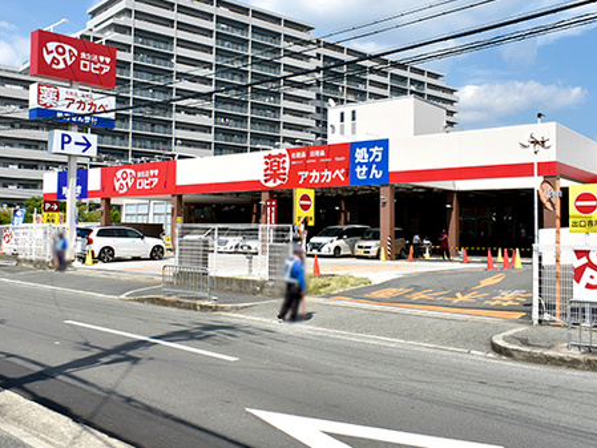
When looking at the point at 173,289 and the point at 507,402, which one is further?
the point at 173,289

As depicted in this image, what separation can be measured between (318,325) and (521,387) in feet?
18.2

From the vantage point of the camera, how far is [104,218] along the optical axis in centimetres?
4486

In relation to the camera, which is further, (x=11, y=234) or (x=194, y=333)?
(x=11, y=234)

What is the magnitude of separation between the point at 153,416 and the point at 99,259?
23353 millimetres

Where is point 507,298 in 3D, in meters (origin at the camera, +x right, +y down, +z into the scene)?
(5.63, 2.01, 15.12)

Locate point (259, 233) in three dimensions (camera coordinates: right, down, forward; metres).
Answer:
(-1.21, 0.29, 17.04)

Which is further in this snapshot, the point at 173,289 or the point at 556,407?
the point at 173,289

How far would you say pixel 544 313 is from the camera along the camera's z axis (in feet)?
39.9

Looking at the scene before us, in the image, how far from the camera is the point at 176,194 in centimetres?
4112

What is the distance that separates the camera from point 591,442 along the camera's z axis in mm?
5630

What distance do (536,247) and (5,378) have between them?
10.4m

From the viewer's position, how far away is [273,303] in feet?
50.1

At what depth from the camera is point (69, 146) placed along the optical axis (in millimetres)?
4372

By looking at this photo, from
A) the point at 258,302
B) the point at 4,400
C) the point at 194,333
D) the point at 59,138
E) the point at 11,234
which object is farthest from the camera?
the point at 11,234

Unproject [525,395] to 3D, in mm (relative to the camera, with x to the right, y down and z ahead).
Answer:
(2983, 2257, 7368)

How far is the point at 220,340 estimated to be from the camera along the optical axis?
34.2 feet

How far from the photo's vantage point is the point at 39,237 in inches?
960

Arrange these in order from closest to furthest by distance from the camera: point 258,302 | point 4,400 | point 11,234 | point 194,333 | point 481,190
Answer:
point 4,400 < point 194,333 < point 258,302 < point 11,234 < point 481,190

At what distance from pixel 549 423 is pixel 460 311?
7.75 meters

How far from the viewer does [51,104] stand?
27132 mm

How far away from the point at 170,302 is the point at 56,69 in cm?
1546

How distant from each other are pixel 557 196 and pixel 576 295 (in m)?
4.08
